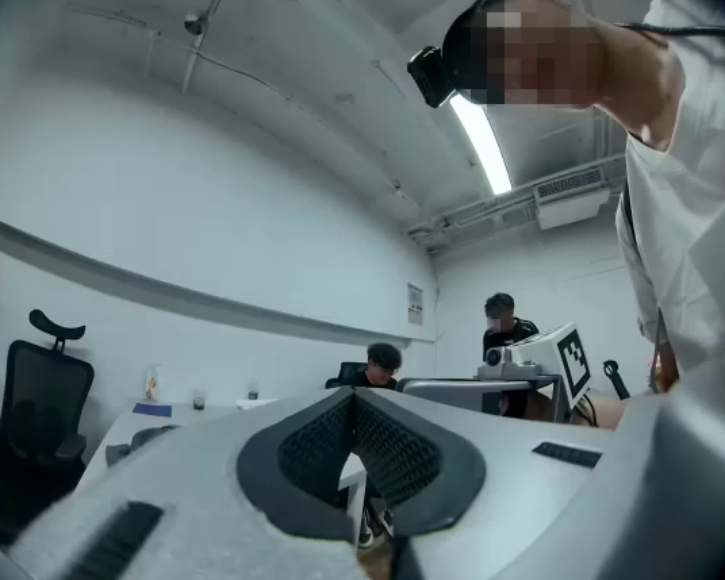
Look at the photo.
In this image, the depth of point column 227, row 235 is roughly 4.1 ft.
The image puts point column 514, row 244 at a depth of 8.8 ft.
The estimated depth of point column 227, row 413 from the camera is 3.4 ft.
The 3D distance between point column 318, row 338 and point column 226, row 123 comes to 7.1 ft.
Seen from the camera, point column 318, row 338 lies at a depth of 6.0 ft.
